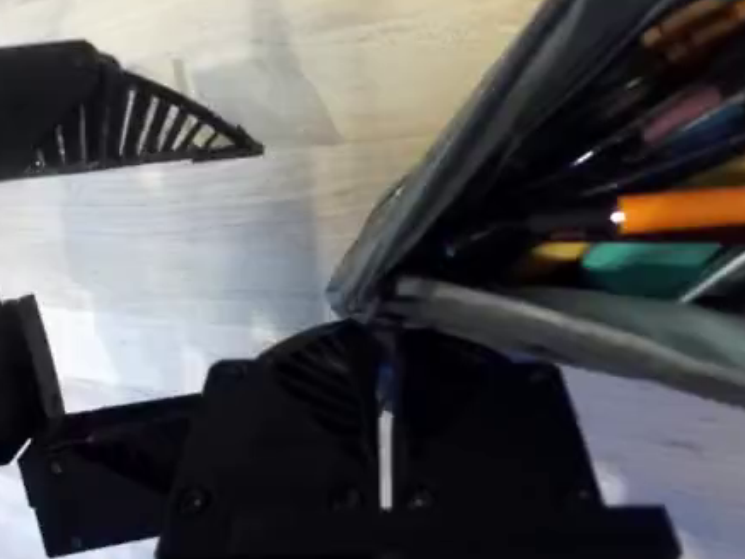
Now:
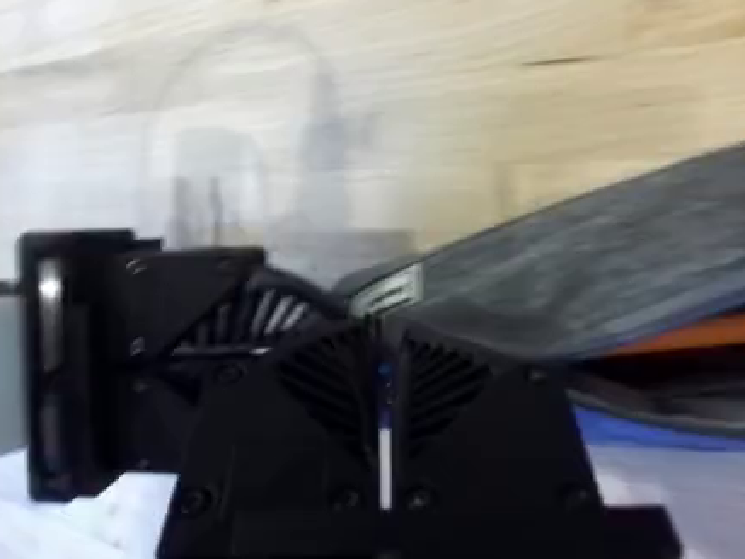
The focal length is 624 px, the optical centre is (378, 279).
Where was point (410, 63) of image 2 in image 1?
out of view
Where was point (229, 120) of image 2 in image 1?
out of view
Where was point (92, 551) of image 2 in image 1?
hidden
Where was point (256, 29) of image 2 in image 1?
out of view
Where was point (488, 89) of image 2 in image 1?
out of view
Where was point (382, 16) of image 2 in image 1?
out of view
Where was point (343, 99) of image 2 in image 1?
out of view
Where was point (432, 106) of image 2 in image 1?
out of view
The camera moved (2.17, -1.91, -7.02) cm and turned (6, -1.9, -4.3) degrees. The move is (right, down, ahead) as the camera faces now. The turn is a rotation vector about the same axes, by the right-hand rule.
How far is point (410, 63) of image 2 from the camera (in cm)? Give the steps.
Same point in image 1: out of view, so can't triangulate
Depth ~ 32.4 cm
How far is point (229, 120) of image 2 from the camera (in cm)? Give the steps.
Same point in image 1: out of view, so can't triangulate
Depth ~ 39.0 cm
